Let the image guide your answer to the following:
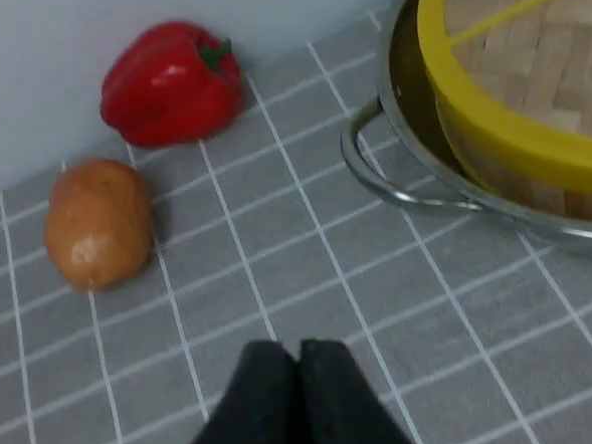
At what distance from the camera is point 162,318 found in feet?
1.708

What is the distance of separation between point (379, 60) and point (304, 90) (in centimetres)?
11.5

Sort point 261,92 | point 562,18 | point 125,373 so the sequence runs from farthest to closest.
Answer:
point 261,92
point 125,373
point 562,18

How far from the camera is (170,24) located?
57.3 centimetres

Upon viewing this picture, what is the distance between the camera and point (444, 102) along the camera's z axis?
45.0 centimetres

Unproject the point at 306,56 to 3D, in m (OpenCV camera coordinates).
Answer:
(0.007, -0.113, 0.615)

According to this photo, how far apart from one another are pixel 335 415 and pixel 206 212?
46.9cm

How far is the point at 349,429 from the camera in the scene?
3.64 inches

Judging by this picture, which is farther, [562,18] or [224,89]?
[224,89]

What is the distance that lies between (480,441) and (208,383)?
0.479 ft

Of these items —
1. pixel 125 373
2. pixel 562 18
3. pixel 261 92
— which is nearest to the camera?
pixel 562 18

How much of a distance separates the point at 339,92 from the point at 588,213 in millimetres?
211

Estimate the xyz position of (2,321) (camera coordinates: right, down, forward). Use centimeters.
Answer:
(-18.0, 6.1, 55.7)

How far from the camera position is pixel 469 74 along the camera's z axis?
17.35 inches

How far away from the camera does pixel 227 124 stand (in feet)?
1.964

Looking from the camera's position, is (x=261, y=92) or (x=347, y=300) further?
(x=261, y=92)

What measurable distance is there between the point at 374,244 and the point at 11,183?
280mm

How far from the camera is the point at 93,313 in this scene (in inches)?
21.22

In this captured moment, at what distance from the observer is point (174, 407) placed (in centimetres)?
48.3

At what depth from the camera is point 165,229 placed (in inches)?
22.09

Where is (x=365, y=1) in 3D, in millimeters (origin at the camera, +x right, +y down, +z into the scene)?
(48, -154, 628)

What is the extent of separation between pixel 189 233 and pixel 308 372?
0.452 meters
